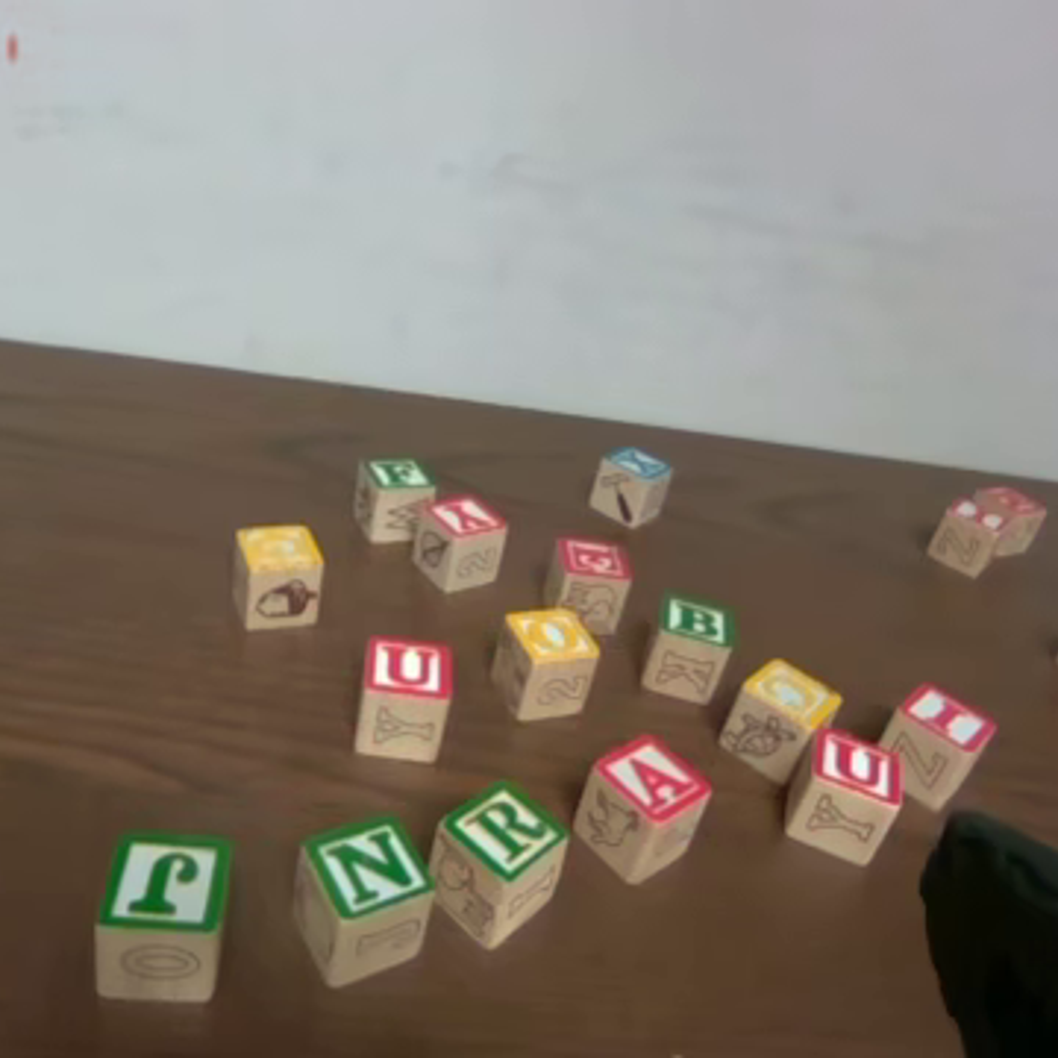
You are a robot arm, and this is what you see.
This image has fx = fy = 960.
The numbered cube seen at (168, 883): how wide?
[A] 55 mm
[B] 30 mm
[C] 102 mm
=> B
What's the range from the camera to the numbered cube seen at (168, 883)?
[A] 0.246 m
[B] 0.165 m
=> A
